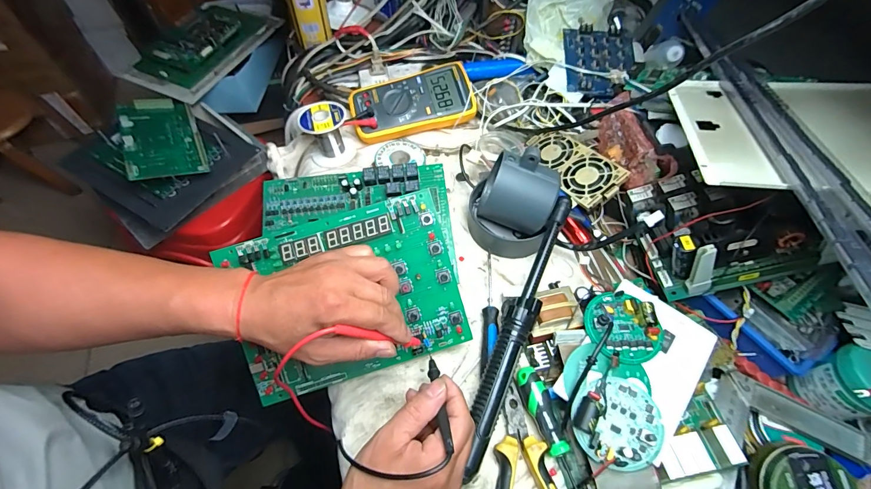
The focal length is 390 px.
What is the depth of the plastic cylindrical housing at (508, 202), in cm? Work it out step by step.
Edge pixels: (511, 151), (511, 259)
Real span ≈ 12.6 cm
Span in the image = 259 - 151 = 108 px
Depth = focal length × real span / span in the image = 390 × 12.6 / 108 = 45.5 cm
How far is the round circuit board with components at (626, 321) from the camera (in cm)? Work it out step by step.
Edge pixels: (584, 328), (662, 328)
Real span ≈ 7.4 cm
Span in the image = 662 - 584 = 78 px
Depth = focal length × real span / span in the image = 390 × 7.4 / 78 = 37.0 cm
